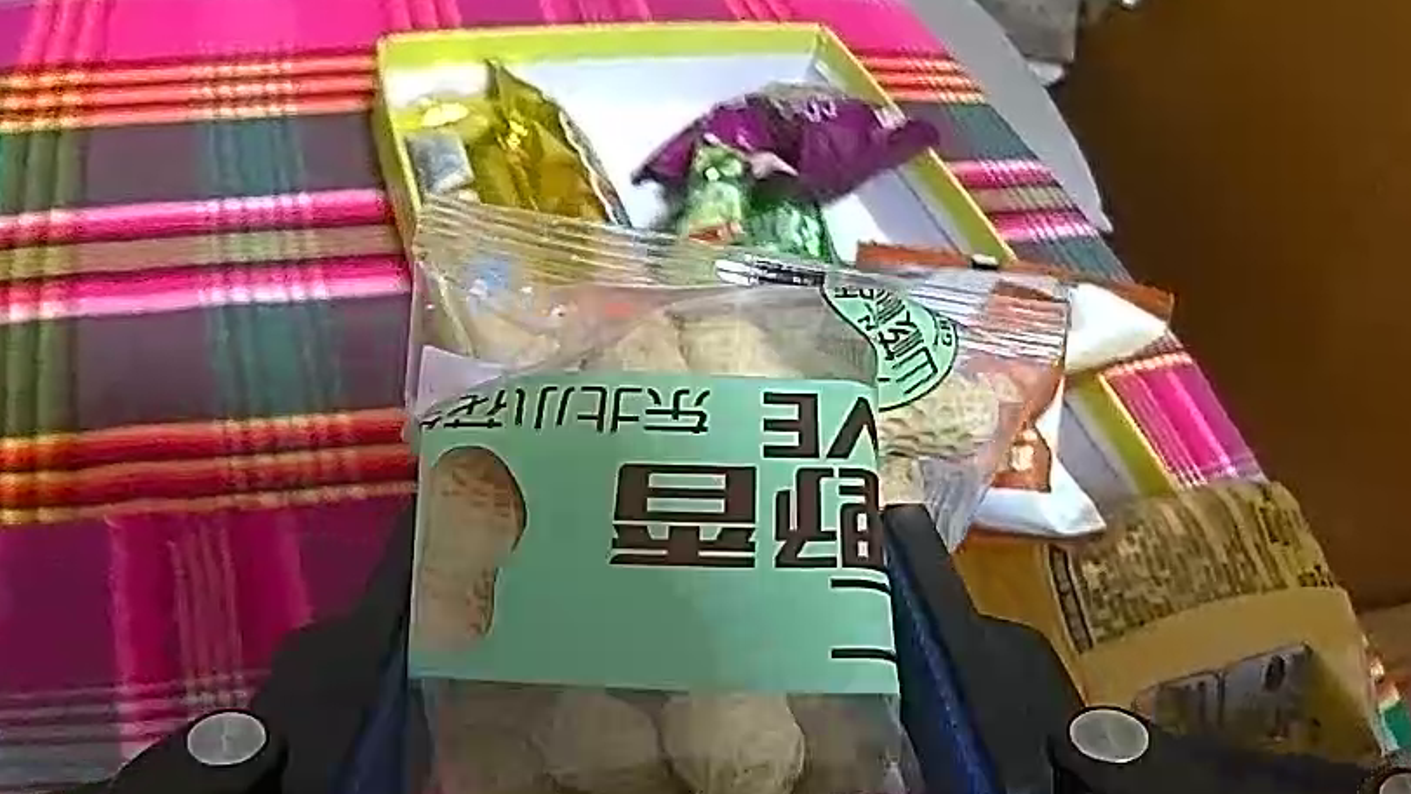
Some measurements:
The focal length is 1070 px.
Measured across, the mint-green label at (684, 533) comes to 45 mm.
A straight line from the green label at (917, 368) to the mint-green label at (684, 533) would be 45 mm long.
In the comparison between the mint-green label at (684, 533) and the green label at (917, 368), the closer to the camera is the mint-green label.
